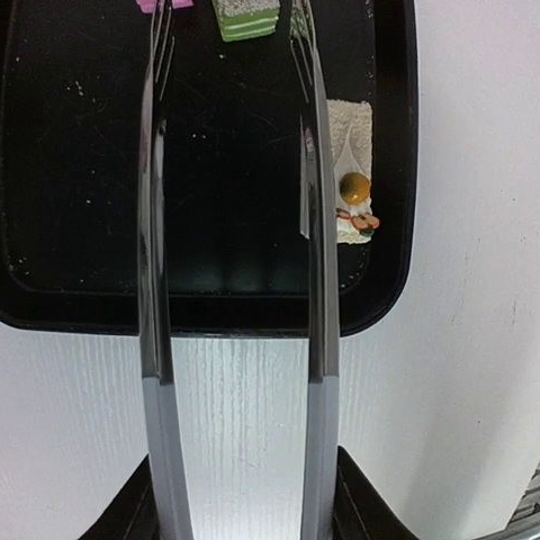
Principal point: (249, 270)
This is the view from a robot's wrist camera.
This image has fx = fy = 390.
Prompt: Measured from the gripper fingertips, where does the small green cake sit? Use centimetres and the camera axes x right, y down, z forward, and give x, y, z.
Response: [-0.2, -16.7, 5.9]

